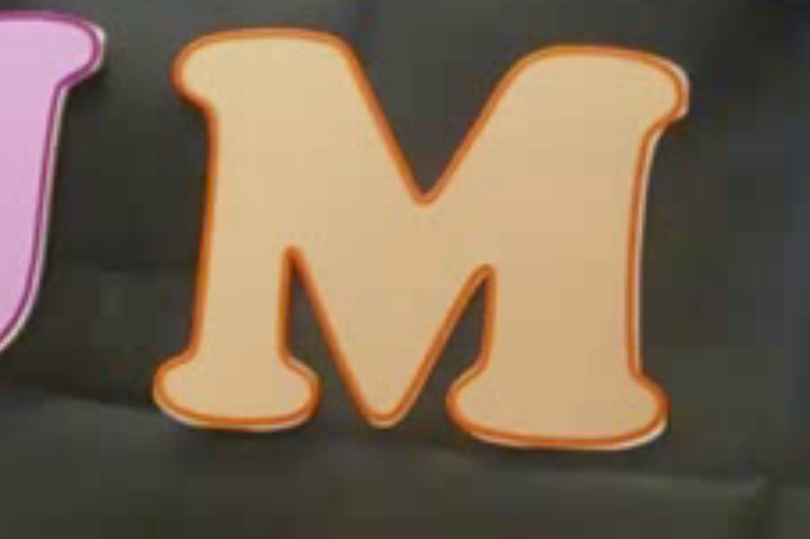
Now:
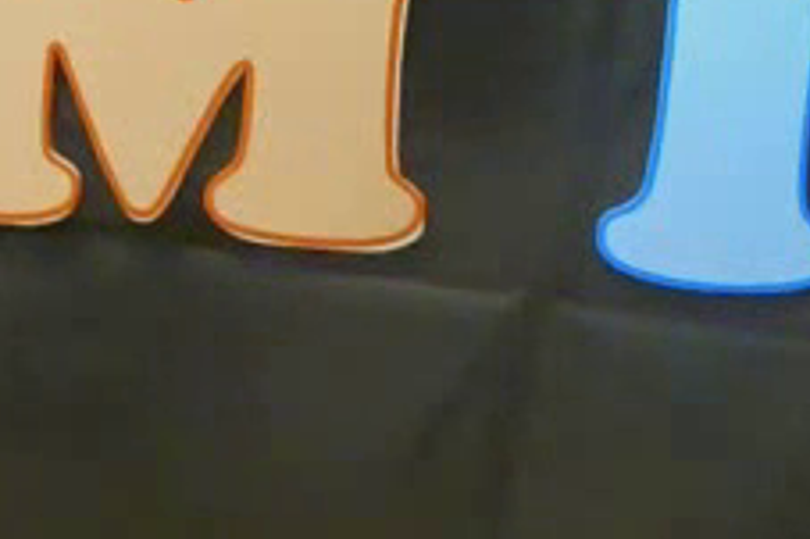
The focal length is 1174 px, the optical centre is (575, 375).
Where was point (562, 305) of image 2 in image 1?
[797, 490]
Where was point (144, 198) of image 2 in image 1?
[385, 402]
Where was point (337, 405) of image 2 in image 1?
out of view
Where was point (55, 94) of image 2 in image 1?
[291, 299]
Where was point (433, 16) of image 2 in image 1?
[666, 218]
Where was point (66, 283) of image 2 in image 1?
[298, 486]
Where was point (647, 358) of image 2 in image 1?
out of view
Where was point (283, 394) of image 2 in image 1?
out of view
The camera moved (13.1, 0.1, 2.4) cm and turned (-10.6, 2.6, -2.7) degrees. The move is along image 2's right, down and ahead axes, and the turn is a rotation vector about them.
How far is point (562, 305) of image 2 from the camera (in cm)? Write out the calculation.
Same point in image 1: (797, 490)
Lens distortion: too large to triangulate
Depth by eye: about 77.2 cm
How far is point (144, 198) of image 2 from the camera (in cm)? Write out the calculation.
Same point in image 1: (385, 402)
Lens distortion: too large to triangulate
Depth by eye: about 74.0 cm
